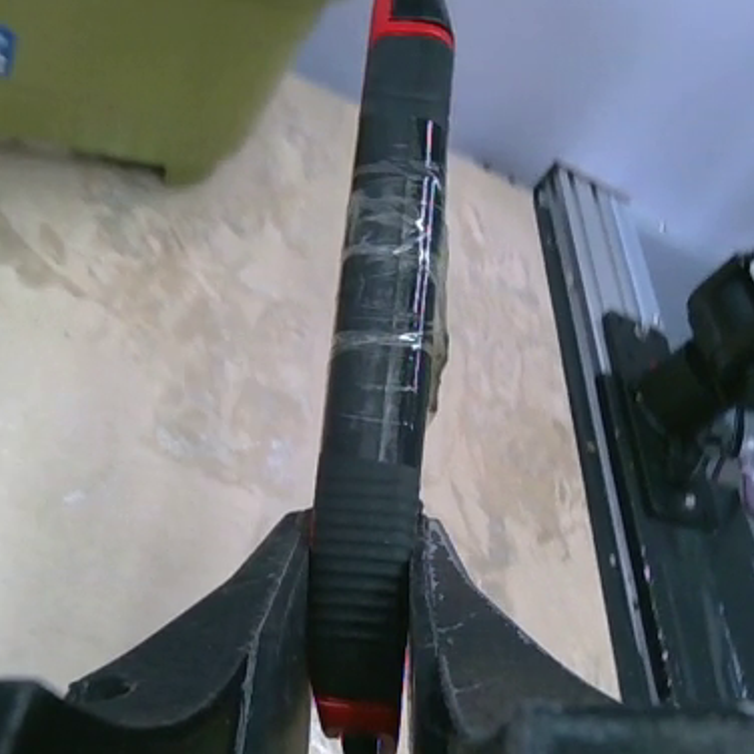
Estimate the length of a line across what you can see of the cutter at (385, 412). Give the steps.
True size ≈ 1.7 cm
Endpoints: (325, 405), (427, 417)
Size in the image = √((427 − 325)² + (417 − 405)²) = 103 px
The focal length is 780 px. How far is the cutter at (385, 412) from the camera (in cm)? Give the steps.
Depth = focal length × true size ÷ size in the image = 780 × 1.7 ÷ 103 = 12.9 cm
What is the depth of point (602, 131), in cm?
75.9
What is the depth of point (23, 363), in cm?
38.3
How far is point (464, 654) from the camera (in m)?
0.082
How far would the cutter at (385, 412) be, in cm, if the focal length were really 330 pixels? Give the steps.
Depth = focal length × true size ÷ size in the image = 330 × 1.7 ÷ 103 = 5.4 cm
